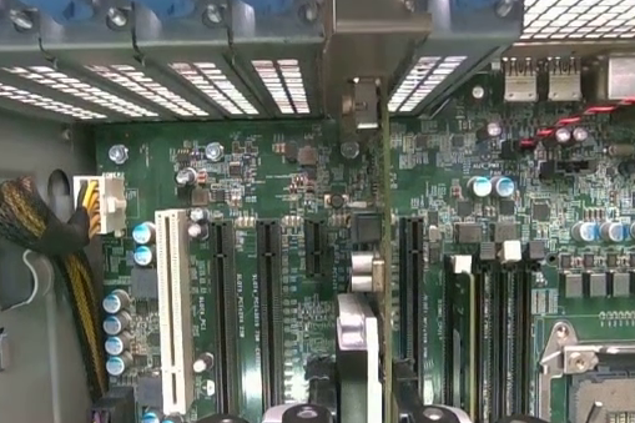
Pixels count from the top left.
With pixel columns counted from the left edge, is the motherboard at [554, 275]'s column minus the centre column positive or negative?
Answer:
positive
Viewed in portrait after a clockwise quarter-turn, does the motherboard at [554, 275] lie toward the bottom or top?
Answer:
bottom
